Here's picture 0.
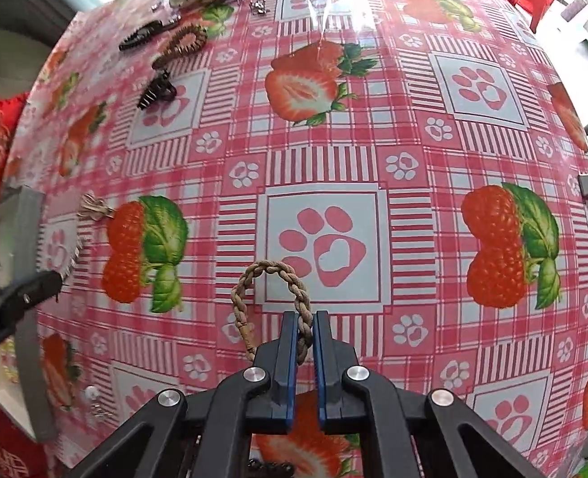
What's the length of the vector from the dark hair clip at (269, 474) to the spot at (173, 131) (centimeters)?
25.2 cm

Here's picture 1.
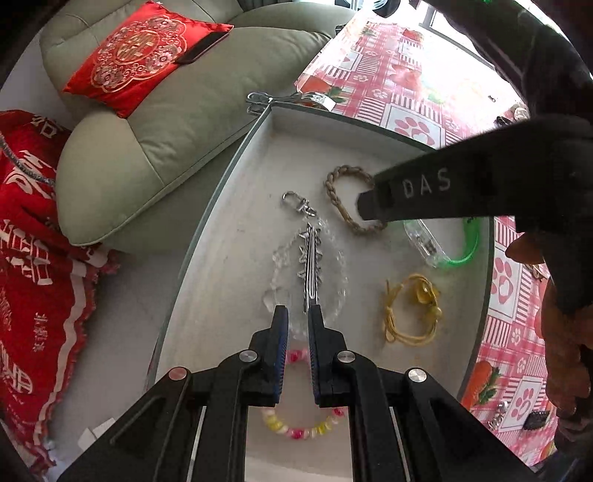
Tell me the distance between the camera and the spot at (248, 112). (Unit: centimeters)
24.8 cm

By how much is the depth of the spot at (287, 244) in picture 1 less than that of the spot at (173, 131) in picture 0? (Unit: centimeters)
2.6 cm

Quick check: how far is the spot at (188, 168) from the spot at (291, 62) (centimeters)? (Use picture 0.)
11.2 cm

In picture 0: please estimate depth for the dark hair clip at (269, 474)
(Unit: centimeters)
12.6 cm

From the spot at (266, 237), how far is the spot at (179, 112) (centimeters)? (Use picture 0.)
13.1 cm

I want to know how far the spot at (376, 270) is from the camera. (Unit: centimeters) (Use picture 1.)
15.9 cm

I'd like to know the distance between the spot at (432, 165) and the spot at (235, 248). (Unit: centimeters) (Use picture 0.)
13.0 cm

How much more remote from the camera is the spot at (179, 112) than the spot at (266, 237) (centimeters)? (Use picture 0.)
3.3 cm

